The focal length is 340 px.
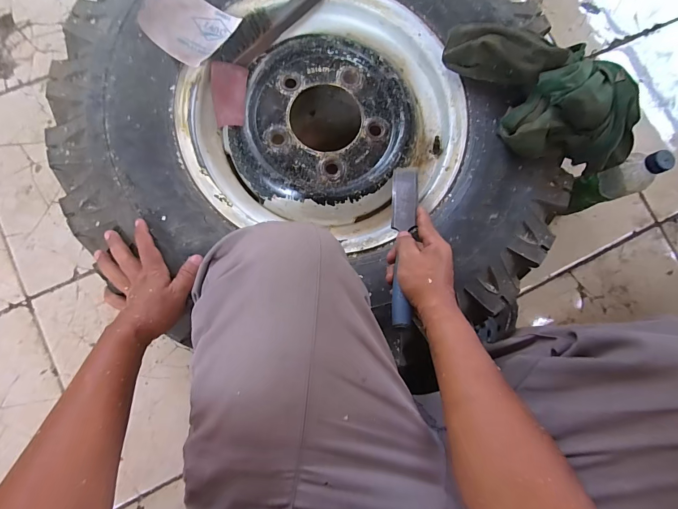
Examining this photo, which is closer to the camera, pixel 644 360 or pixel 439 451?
pixel 644 360

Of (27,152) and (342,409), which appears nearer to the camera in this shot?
(342,409)

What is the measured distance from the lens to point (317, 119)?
2.302 feet

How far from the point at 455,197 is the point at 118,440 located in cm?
49.7

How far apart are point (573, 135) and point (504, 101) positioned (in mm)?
109

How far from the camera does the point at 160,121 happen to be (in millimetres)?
485

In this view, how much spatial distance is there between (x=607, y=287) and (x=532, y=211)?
0.371m

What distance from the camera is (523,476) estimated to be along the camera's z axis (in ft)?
0.854

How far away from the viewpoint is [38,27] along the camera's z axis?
701mm

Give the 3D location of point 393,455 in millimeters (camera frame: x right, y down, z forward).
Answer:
(47, 173, 294)

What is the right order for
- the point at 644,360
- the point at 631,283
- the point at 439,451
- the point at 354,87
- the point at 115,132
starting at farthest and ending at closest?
1. the point at 631,283
2. the point at 354,87
3. the point at 115,132
4. the point at 439,451
5. the point at 644,360

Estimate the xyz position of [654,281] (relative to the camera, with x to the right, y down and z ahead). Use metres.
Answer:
(0.665, 0.057, 0.717)

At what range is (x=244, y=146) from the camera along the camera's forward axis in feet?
1.692

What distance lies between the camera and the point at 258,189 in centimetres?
52.9

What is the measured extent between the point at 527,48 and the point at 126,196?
56.4 cm

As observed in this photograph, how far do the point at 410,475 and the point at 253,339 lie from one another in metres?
0.183

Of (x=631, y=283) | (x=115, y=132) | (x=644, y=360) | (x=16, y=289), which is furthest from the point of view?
(x=631, y=283)

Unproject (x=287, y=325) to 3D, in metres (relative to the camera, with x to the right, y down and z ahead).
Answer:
(-0.041, 0.056, 0.270)

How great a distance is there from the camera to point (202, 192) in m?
0.488

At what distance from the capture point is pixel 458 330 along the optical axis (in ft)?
1.130

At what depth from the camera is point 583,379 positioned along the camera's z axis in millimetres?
302

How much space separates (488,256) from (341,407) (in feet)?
1.015

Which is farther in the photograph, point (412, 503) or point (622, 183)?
point (622, 183)
